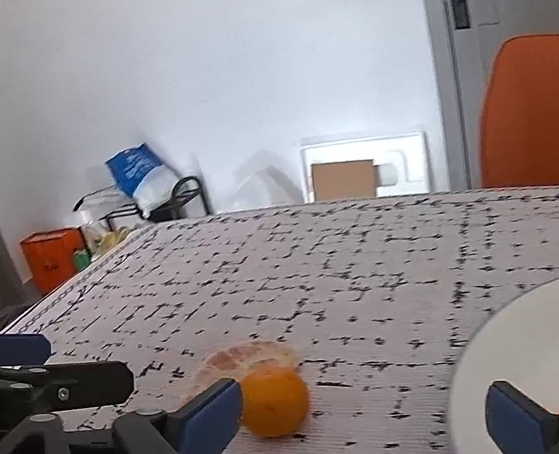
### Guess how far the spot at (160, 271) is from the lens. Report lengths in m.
0.491

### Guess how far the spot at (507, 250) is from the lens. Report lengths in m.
0.347

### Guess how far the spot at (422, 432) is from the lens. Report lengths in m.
0.212

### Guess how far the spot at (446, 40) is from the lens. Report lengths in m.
1.490

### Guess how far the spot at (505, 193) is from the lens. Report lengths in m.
0.458

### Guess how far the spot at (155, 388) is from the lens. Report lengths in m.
0.304

